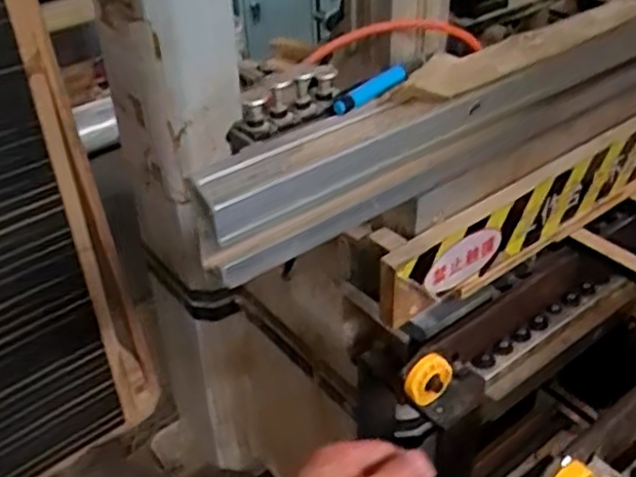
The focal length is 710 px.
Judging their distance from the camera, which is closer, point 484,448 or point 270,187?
point 270,187

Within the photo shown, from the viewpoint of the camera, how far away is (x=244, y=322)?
4.842 ft

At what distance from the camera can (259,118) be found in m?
0.51

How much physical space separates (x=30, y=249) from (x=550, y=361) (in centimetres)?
64.5

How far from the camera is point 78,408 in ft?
3.20

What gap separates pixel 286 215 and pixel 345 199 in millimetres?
58

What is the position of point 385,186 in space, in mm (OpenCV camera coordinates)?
(54, -42, 575)

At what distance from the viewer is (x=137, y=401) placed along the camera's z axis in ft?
3.46

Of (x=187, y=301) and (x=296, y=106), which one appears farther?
(x=187, y=301)

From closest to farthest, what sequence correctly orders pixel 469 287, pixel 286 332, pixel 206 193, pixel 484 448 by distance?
pixel 206 193, pixel 469 287, pixel 484 448, pixel 286 332

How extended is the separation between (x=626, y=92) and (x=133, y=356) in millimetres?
732

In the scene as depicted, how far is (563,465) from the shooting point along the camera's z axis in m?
0.58

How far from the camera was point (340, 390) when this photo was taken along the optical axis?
1.18 m

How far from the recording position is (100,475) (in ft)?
6.02

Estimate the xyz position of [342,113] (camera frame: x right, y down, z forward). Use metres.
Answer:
(0.018, -0.092, 0.526)

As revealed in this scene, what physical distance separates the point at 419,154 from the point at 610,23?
255 mm

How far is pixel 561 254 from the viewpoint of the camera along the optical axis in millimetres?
797

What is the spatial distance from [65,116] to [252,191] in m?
0.40

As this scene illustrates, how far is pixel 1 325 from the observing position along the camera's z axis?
836 mm

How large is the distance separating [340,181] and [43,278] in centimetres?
46.6

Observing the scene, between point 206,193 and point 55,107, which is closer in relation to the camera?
point 206,193

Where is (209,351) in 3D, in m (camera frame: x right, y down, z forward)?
(-0.228, 0.237, 1.504)

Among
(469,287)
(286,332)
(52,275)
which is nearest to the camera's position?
(469,287)
